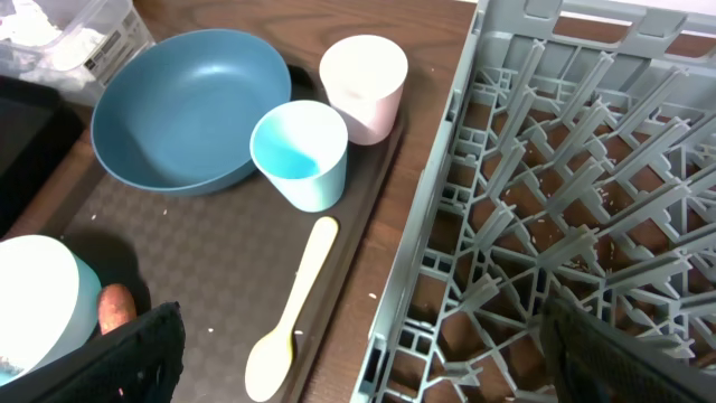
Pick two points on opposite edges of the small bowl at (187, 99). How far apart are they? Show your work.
Actual size ≈ 19.2 cm
Edges: (149, 189), (229, 30)
Apparent size = √((229 - 149)² + (189 - 30)²) = 178 px
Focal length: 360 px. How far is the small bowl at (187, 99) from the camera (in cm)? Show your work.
Distance from the camera = focal length · actual size / apparent size = 360 · 19.2 / 178 = 38.8 cm
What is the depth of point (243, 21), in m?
0.475
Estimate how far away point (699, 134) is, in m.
0.325
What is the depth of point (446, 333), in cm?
29.7
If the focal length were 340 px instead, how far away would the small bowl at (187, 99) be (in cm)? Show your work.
Distance from the camera = focal length · actual size / apparent size = 340 · 19.2 / 178 = 36.7 cm
